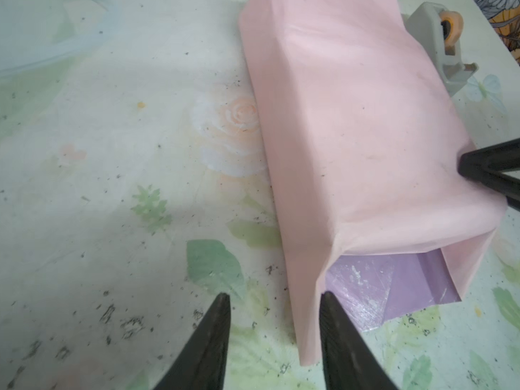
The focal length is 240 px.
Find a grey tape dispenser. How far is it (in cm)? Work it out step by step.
Position in the image: (430, 36)
Endpoints: (421, 3), (470, 77)
Apparent size = sqrt((470 - 421)**2 + (77 - 3)**2) = 89 px
Physical size ~ 11.4 cm
Distance = focal length * physical size / apparent size = 240 * 11.4 / 89 = 30.7 cm
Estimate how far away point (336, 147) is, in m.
0.145
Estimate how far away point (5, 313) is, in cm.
13.0
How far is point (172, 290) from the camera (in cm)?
15.7
